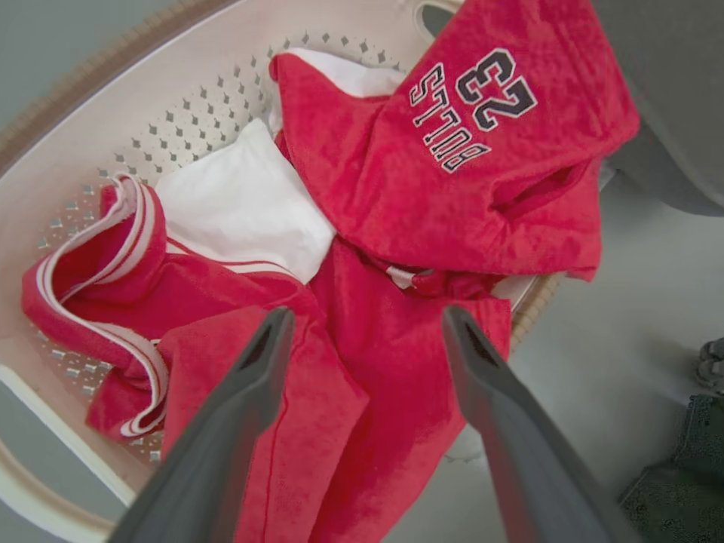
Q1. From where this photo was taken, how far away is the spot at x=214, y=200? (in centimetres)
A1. 25.5cm

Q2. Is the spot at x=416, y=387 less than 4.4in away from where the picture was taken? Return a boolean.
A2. False

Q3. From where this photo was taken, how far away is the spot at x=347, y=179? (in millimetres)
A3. 216mm

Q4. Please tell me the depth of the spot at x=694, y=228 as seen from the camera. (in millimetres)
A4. 417mm

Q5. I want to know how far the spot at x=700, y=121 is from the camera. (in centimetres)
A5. 24.3cm

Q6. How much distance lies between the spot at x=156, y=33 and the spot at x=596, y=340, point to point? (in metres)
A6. 0.442m

